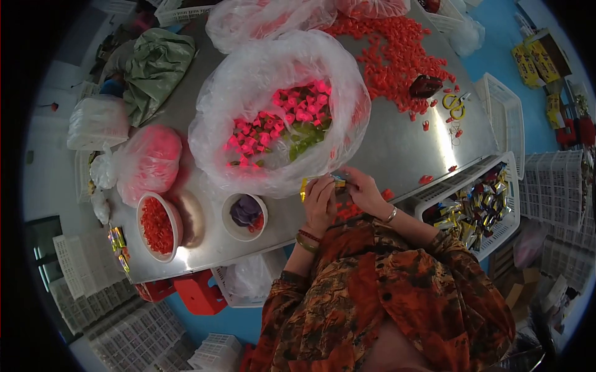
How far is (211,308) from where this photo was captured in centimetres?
90.0

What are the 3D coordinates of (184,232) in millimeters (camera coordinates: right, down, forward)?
(-590, 193, 695)

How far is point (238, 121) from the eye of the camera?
0.584 metres

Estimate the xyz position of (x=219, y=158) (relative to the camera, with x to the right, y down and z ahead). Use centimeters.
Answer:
(-30.8, -10.1, 55.1)

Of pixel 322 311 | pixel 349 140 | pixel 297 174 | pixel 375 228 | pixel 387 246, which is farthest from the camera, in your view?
pixel 297 174

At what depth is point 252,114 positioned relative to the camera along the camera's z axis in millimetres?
523

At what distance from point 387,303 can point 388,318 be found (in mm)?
25

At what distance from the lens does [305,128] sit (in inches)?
23.75

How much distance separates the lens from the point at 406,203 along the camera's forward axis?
0.750 metres

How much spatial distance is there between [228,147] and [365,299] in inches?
24.34

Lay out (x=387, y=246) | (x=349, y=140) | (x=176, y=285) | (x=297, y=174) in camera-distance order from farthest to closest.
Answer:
(x=176, y=285) → (x=297, y=174) → (x=349, y=140) → (x=387, y=246)

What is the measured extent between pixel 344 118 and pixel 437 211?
0.504 meters

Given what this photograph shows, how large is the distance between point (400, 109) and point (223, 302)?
4.754 ft

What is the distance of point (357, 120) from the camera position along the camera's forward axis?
1.694 feet

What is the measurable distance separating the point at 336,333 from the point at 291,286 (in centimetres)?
22.0

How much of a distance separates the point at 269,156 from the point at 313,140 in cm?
16.1

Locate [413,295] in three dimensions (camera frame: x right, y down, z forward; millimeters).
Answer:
(132, 144, 207)

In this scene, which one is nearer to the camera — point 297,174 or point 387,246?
point 387,246

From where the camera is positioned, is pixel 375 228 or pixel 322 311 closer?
pixel 322 311

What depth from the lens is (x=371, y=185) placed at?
1.376ft

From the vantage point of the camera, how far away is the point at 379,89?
0.564 metres

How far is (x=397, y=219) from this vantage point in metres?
0.388

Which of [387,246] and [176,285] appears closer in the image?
[387,246]
